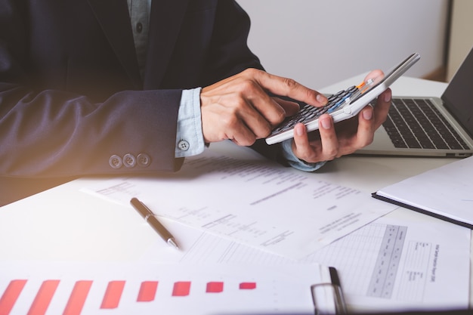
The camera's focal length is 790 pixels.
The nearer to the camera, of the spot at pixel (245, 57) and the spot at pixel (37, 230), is the spot at pixel (37, 230).
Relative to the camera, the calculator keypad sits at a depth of 85.6 centimetres.
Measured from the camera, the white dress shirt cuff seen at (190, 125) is 87.7 centimetres away.
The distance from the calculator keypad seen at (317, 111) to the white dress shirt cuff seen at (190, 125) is 14.2 centimetres.
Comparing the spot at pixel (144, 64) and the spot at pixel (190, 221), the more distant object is the spot at pixel (144, 64).
